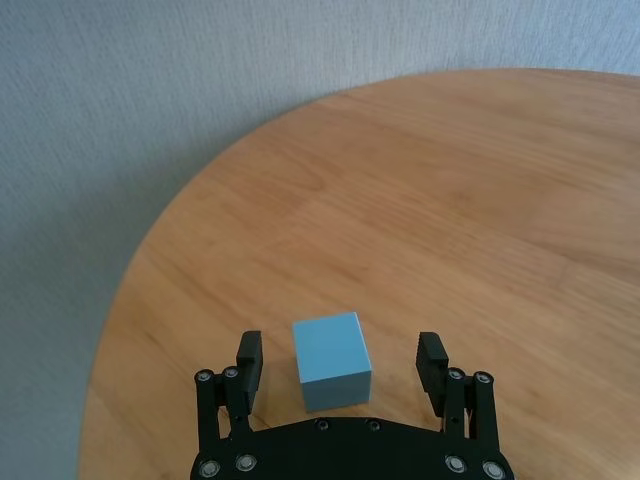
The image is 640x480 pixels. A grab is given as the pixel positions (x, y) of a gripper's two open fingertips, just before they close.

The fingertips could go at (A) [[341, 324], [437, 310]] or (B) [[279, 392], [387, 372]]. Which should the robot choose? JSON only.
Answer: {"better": "B", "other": "finger_hits_object"}

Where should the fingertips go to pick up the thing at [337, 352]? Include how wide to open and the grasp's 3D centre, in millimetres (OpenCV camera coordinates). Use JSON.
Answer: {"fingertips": [[276, 381], [386, 361]], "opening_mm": 53, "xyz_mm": [8, 60, 185]}

